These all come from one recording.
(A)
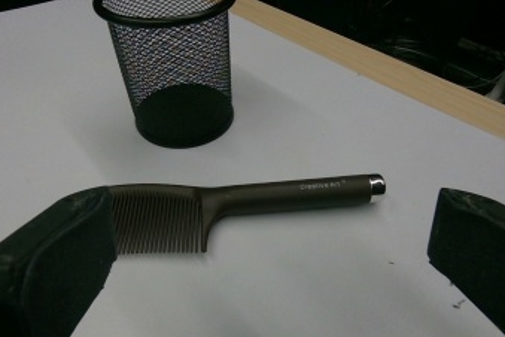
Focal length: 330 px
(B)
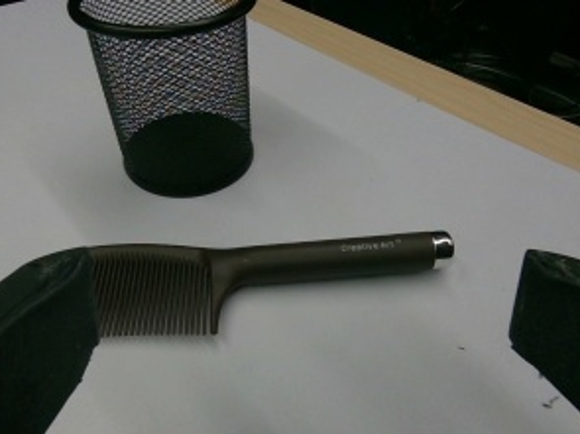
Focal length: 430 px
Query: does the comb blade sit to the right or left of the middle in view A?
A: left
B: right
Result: A
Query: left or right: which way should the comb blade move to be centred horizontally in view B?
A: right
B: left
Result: A
